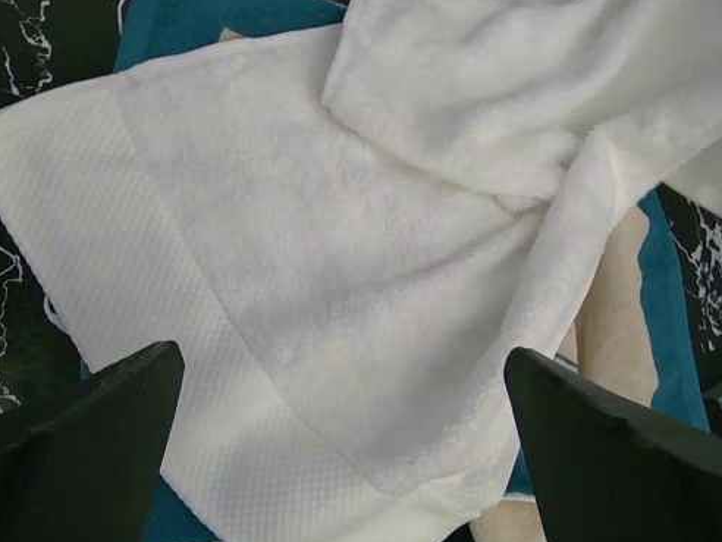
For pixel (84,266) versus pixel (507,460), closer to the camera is pixel (84,266).
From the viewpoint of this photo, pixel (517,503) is 366 mm away.
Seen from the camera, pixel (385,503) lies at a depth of 305 mm.
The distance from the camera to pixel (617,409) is 100 mm.
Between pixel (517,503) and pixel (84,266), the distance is 296 mm.
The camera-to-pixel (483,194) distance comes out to 388 mm.
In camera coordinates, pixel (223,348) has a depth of 316 mm.
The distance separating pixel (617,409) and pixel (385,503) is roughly 232 mm.
